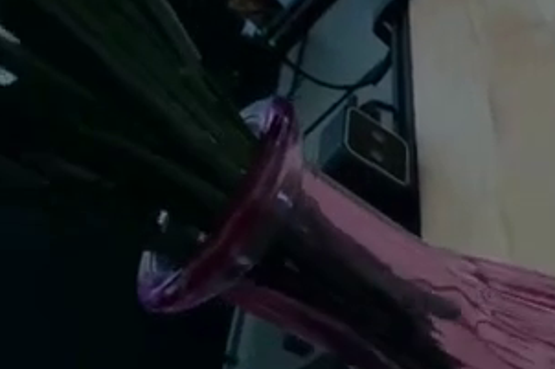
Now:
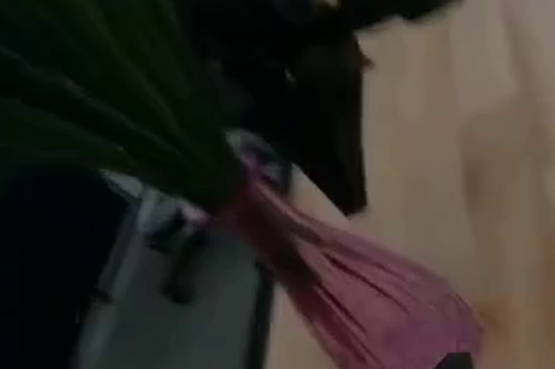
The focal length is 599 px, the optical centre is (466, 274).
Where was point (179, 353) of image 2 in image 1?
out of view
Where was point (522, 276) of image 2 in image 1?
out of view
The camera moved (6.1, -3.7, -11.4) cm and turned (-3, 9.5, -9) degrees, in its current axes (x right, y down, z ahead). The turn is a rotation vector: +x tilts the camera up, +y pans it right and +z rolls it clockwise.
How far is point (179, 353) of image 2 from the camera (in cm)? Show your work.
In image 1: out of view, so can't triangulate
Depth ~ 175.7 cm
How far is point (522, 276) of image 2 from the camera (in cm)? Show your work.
In image 1: out of view, so can't triangulate
Depth ~ 31.4 cm
